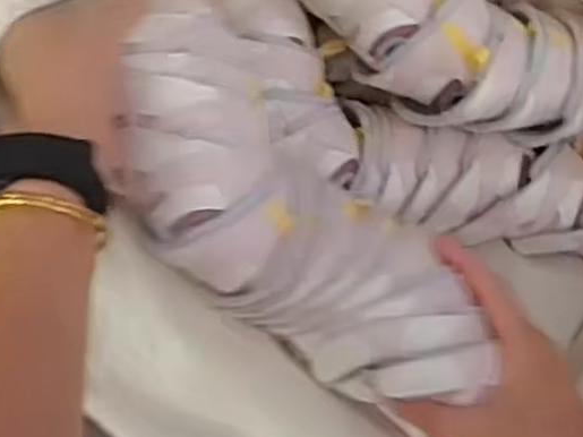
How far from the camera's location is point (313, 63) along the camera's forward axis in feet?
2.15

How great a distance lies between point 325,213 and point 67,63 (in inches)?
6.43

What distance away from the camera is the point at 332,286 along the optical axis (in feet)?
1.60

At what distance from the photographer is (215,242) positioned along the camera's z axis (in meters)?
0.48

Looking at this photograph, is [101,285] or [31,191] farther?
[101,285]

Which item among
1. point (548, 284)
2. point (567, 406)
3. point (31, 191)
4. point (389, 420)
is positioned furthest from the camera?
point (548, 284)

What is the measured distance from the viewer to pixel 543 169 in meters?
0.64

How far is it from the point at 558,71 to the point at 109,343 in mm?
352

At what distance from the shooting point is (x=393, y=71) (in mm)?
618

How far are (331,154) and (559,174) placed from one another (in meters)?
0.17

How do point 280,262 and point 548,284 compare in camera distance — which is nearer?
point 280,262

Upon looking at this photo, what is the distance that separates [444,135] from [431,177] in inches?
1.40

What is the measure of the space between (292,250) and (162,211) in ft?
0.24

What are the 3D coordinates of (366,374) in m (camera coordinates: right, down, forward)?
(0.042, 0.087, 0.485)

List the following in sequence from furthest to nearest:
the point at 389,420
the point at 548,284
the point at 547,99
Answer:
the point at 548,284 → the point at 547,99 → the point at 389,420

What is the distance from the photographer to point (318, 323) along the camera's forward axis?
48.8cm

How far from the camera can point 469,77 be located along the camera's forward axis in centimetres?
60.6

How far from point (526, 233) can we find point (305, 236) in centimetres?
22.8

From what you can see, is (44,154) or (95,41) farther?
(95,41)

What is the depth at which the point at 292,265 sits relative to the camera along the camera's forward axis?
48.9cm

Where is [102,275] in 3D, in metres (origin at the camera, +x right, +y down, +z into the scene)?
(-0.108, 0.033, 0.503)

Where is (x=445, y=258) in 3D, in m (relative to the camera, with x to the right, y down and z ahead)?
(0.091, 0.024, 0.512)

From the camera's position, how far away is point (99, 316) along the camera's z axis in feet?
1.67
